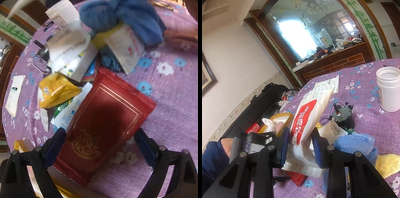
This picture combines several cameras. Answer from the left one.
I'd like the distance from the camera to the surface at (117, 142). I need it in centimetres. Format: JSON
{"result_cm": 10.0}
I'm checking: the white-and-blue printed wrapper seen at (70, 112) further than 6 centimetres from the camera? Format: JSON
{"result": true}
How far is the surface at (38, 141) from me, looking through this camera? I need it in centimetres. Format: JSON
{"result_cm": 17.5}
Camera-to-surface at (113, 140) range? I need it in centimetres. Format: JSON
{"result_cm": 10.0}
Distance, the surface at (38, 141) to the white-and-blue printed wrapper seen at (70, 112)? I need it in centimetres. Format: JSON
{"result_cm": 14.0}
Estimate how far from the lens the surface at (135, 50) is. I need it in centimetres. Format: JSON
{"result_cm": 10.7}
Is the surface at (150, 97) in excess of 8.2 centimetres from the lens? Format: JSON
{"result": true}
